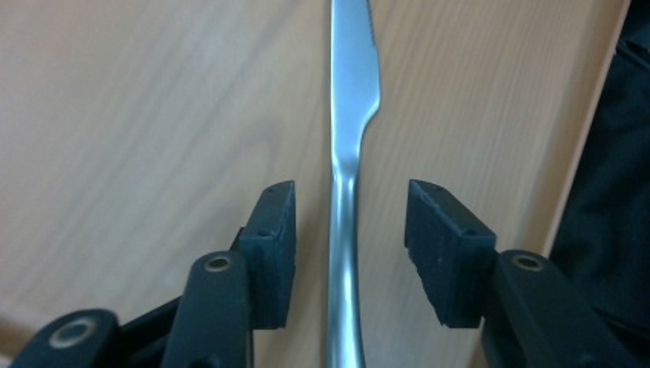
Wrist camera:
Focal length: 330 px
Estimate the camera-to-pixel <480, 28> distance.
15.8 cm.
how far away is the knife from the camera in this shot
14.0 cm.
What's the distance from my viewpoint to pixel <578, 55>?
16.3 cm.
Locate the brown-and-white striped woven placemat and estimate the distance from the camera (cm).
Brown-and-white striped woven placemat not found.
